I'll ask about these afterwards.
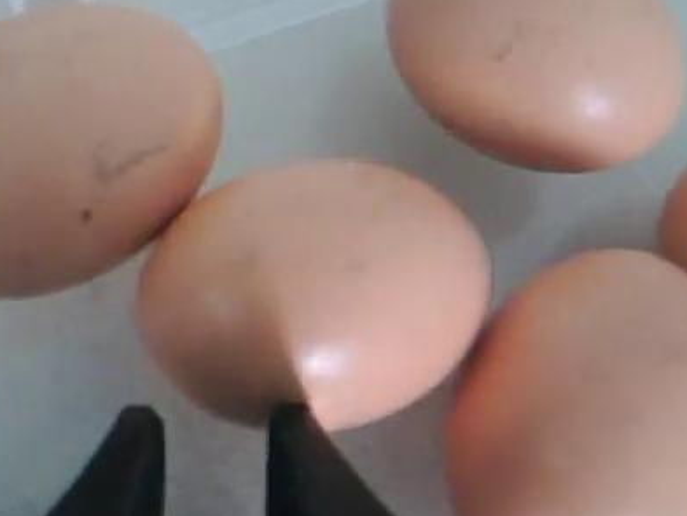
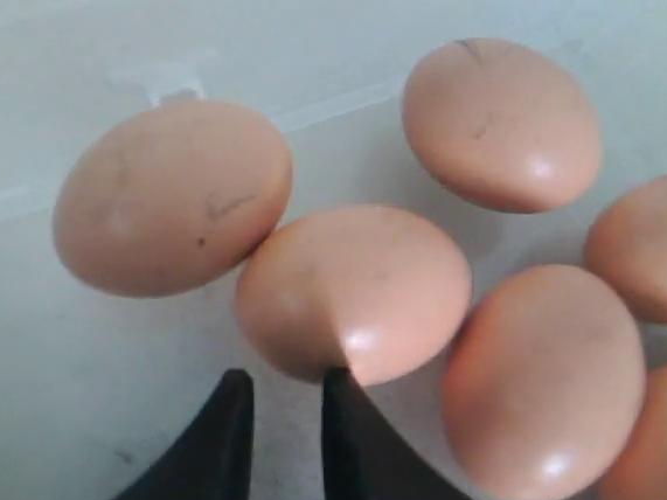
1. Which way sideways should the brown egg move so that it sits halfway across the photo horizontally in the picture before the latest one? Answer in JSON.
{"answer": "left"}
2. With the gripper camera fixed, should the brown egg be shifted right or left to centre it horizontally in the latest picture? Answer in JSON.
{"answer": "left"}
